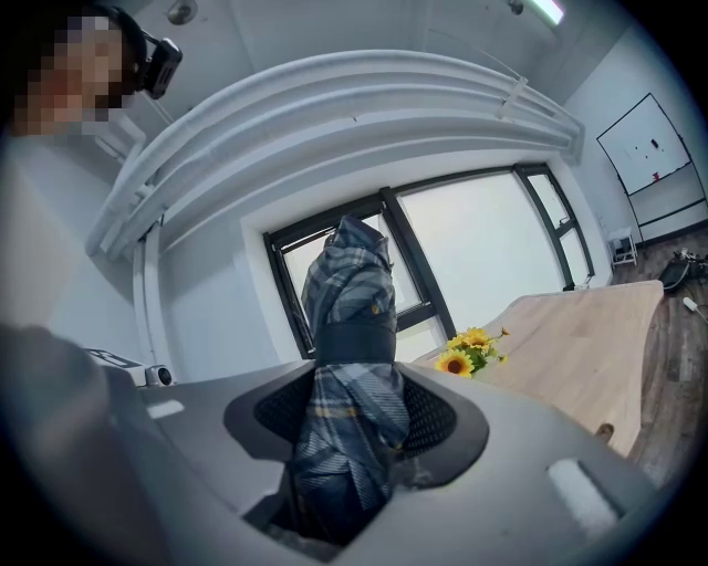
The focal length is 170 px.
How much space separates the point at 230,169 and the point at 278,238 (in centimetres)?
53.3

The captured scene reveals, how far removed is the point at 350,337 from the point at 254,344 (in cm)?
85.3

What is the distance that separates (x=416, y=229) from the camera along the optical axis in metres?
1.137

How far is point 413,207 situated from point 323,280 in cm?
128.3

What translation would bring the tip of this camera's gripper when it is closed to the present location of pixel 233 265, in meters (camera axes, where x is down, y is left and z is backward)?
(-0.129, 0.650, -0.674)

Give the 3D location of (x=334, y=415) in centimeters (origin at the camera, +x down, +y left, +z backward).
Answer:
(6.7, 1.0, -6.9)

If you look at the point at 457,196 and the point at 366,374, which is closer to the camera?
the point at 366,374

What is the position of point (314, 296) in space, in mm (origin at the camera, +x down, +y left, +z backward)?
(10, 24, -95)

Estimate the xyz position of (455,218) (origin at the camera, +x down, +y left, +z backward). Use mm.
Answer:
(-482, -778, -1143)

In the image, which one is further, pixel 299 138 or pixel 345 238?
pixel 299 138

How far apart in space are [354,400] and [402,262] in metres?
1.113

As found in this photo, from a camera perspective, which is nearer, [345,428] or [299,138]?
[345,428]

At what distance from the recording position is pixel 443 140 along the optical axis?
873 millimetres

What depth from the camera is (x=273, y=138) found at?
0.599 m

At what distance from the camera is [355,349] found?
8.3cm

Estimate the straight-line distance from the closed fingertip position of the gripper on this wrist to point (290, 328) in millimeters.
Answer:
987

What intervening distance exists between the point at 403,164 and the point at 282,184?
732 millimetres

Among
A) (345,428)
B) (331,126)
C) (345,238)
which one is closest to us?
(345,428)

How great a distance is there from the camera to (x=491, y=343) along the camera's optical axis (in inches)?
13.81

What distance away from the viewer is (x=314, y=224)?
109.8cm

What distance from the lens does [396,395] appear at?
7.5cm

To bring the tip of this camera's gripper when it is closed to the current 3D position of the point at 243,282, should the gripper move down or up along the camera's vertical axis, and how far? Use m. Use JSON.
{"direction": "up", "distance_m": 0.040}

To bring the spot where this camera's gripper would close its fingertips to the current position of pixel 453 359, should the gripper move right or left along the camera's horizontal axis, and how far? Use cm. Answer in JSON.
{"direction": "right", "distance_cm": 25.8}

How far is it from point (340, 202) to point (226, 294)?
2.995ft

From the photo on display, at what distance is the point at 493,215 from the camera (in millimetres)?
1138

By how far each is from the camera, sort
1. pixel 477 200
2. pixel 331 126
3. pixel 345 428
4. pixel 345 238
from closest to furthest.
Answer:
pixel 345 428 → pixel 345 238 → pixel 331 126 → pixel 477 200

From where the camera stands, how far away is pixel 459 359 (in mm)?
354
